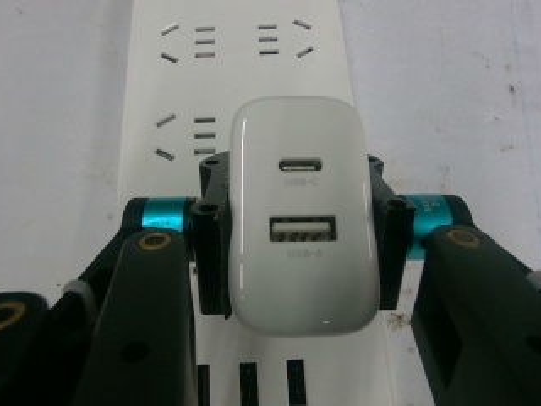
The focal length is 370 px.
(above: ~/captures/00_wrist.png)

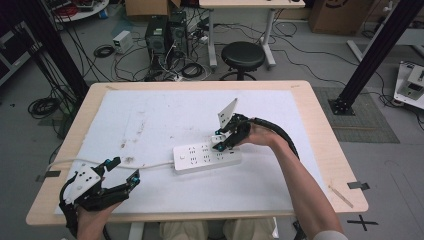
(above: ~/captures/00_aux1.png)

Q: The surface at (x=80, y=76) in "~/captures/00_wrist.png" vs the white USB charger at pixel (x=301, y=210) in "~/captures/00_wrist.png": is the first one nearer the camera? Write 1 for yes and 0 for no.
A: 0
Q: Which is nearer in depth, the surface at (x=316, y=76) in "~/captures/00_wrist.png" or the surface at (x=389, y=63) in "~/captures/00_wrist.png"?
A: surface at (x=316, y=76) in "~/captures/00_wrist.png"
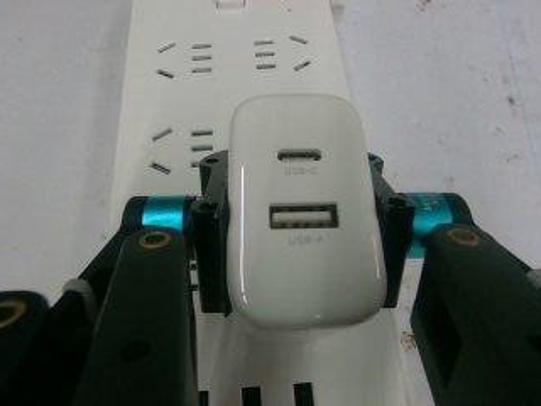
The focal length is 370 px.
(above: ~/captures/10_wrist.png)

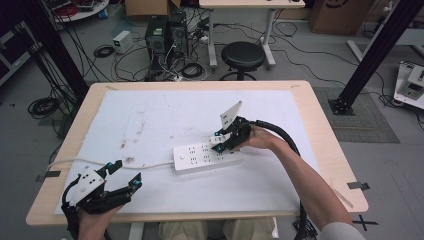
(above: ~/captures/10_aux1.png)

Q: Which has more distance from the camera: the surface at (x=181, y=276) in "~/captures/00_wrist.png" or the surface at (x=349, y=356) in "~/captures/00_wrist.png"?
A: surface at (x=349, y=356) in "~/captures/00_wrist.png"
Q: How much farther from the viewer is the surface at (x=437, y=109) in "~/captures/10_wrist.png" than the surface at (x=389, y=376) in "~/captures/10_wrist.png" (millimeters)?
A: 74
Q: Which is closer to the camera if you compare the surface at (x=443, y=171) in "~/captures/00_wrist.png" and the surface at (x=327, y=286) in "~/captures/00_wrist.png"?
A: surface at (x=327, y=286) in "~/captures/00_wrist.png"
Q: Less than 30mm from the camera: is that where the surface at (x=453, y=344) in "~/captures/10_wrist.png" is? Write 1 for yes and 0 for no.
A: 0
